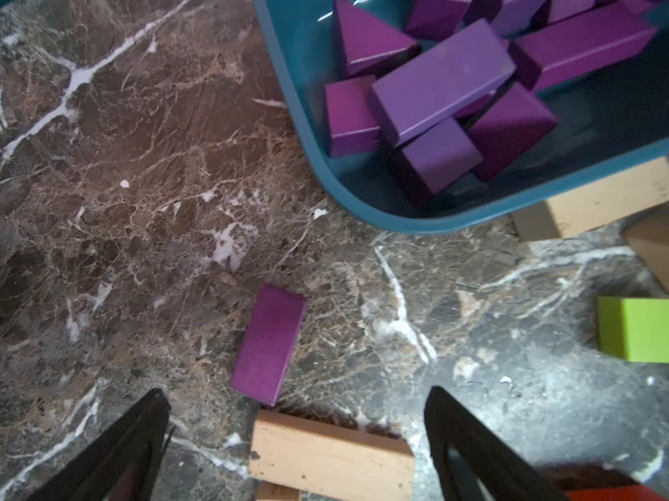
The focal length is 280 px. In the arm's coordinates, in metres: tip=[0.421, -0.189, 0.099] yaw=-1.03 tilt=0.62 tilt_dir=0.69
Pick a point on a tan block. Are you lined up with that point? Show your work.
Tan block: pixel (330, 455)
Where the gripper would land if it went straight down: (309, 348)
Error right in the picture: about 0.012 m
Error up in the picture: about -0.049 m
Picture right, in the arm's axes = (cos(yaw), sin(yaw)) = (cos(-1.03), sin(-1.03)) = (0.515, -0.857)
Picture up, in the arm's axes = (-sin(yaw), cos(yaw)) = (0.857, 0.515)
Move = error right * picture right + error up * picture up = 0.012 * (0.515, -0.857) + (-0.049) * (0.857, 0.515) = (-0.036, -0.036) m
New position = tip + move = (0.421, -0.189) + (-0.036, -0.036) = (0.385, -0.225) m
Distance to move = sqrt((-0.036)^2 + (-0.036)^2) = 0.051 m
Lined up (within 0.02 m)? 0.051 >= 0.02, so no
